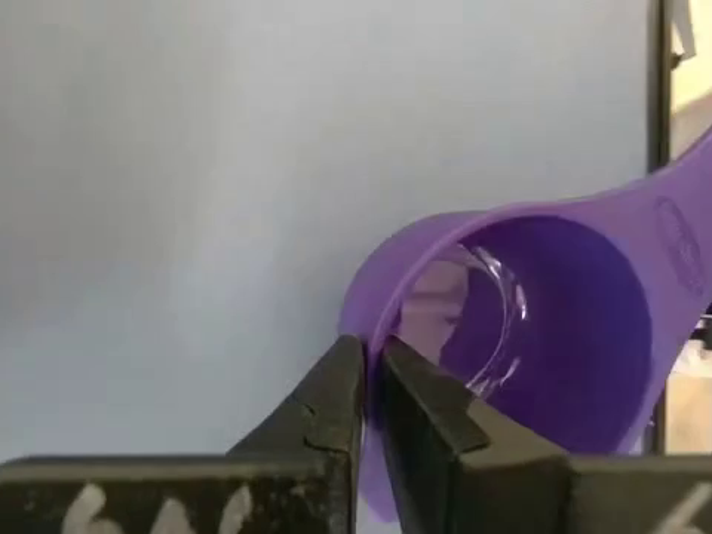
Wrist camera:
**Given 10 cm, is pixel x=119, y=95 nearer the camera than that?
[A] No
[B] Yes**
[A]

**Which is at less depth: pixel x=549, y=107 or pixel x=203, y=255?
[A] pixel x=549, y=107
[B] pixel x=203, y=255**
[B]

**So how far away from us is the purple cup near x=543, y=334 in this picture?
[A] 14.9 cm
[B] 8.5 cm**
[A]

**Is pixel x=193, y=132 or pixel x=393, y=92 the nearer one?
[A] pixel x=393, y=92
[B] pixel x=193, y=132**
[B]

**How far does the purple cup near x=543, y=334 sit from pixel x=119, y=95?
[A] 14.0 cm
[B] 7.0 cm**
[A]

